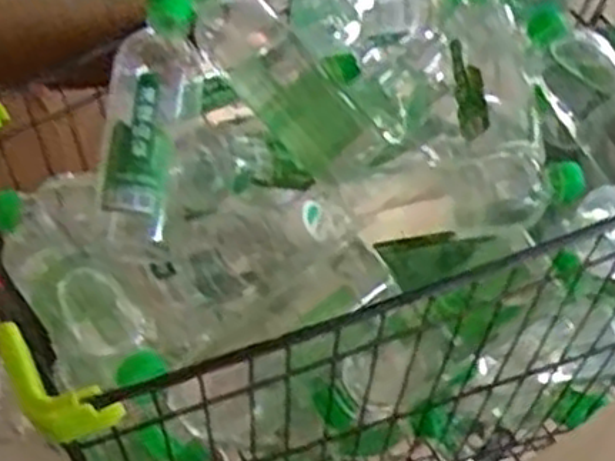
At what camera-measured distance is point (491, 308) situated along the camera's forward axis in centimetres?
62.0

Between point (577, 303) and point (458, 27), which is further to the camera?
point (458, 27)

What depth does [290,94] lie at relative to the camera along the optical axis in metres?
0.791

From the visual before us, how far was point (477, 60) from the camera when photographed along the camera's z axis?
83.7 centimetres

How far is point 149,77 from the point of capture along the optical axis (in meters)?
0.737

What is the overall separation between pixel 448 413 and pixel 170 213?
0.905 feet

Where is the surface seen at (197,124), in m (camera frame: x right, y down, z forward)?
(-0.085, -0.082, 0.780)

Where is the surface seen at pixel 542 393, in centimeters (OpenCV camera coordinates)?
(18.9, 13.0, 74.5)

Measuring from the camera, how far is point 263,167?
734 millimetres

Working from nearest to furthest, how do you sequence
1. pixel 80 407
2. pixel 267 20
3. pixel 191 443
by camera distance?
pixel 80 407, pixel 191 443, pixel 267 20

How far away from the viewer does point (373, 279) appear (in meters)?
0.691

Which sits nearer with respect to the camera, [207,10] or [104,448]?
[104,448]

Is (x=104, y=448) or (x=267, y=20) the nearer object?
(x=104, y=448)

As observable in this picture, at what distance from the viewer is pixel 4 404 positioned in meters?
1.476

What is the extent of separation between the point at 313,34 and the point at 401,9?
81 millimetres

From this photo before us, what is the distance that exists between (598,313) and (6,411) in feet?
3.492

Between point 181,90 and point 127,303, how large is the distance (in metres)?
0.169

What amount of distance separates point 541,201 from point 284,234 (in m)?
0.198

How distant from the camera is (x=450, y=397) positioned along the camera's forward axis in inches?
27.16

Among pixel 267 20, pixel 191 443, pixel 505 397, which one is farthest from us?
pixel 267 20

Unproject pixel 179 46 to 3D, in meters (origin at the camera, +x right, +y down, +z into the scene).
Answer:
(-0.093, -0.135, 0.737)

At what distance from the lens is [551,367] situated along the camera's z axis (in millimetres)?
713

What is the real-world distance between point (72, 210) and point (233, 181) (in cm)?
15.1
